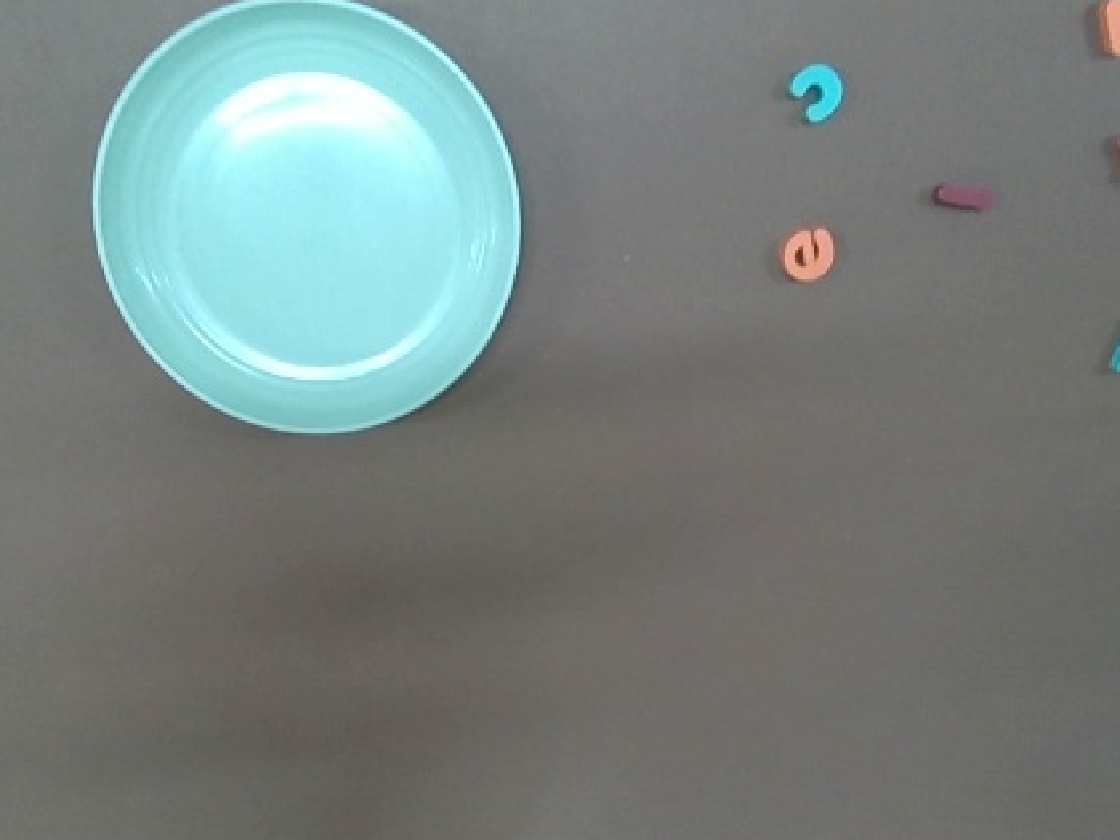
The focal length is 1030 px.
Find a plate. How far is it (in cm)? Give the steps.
Location: (307, 187)
Endpoints: (94, 213), (520, 213)
Apparent size = 520 − 94 = 426 px
Physical size ≈ 19.7 cm
Distance from the camera = focal length × physical size / apparent size = 1030 × 19.7 / 426 = 47.6 cm
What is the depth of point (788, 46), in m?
0.486
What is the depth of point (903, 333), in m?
0.534
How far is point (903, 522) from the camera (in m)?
0.568
